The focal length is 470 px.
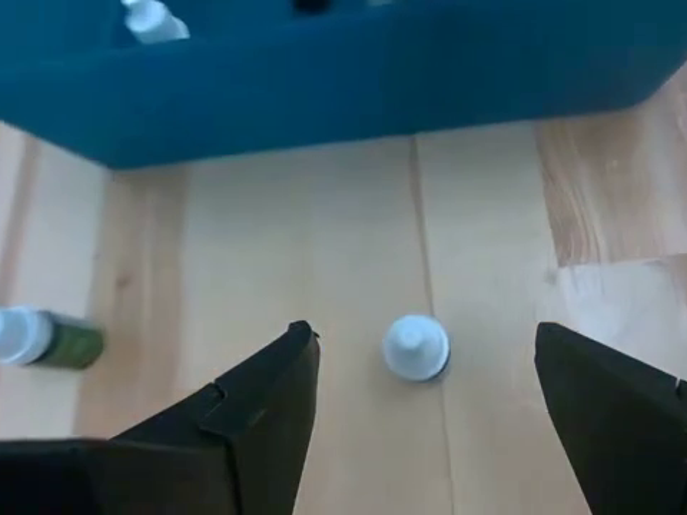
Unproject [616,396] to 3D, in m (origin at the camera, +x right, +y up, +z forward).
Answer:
(0.044, -0.023, 0.071)

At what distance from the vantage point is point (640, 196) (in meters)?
0.152

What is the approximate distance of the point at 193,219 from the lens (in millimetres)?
190

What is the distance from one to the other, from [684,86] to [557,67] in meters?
0.065

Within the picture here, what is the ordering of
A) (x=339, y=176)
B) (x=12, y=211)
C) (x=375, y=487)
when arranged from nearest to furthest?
(x=375, y=487) < (x=339, y=176) < (x=12, y=211)

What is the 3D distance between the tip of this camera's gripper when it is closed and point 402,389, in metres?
0.050

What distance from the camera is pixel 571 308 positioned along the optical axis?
0.147 metres

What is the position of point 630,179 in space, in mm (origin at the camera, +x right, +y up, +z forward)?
(101, 27, 155)

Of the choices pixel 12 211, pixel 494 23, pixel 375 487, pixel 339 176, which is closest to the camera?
pixel 494 23

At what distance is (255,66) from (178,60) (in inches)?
0.81

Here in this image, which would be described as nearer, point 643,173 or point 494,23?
point 494,23

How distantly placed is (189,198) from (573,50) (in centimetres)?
14.8

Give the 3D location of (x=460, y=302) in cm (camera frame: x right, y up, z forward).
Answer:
(4.0, -1.5, 15.6)

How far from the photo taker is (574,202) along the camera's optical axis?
6.18 inches

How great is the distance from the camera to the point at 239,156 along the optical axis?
0.194 m

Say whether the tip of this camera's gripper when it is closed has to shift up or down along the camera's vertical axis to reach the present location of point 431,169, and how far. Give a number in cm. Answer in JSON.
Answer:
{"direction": "up", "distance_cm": 5.3}

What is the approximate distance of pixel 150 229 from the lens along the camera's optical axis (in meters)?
0.193

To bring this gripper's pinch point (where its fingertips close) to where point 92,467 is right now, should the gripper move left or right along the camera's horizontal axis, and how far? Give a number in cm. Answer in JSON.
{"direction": "left", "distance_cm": 3.9}

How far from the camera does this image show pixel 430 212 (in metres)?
0.168

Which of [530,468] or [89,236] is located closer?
[530,468]

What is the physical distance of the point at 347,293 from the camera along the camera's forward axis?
0.545ft

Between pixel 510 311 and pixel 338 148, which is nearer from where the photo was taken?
pixel 510 311

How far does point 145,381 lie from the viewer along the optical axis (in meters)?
0.174

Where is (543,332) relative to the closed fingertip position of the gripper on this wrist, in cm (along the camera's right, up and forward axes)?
(2.4, 0.3, -0.8)

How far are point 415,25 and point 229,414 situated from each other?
4.04 inches

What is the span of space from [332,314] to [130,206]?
0.324ft

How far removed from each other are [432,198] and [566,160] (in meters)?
0.050
